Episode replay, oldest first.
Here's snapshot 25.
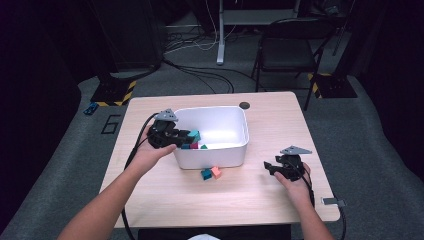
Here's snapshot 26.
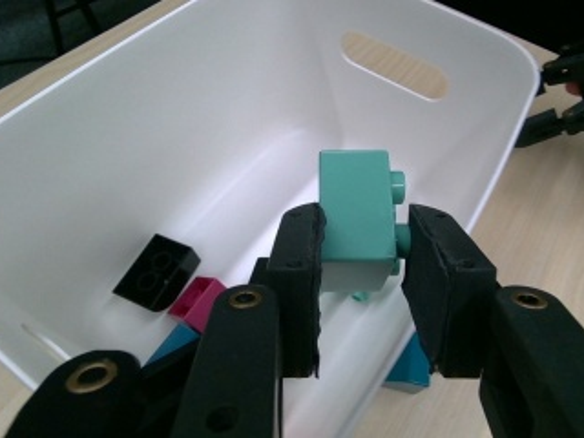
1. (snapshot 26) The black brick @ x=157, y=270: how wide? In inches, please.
Around 1.4 inches across.
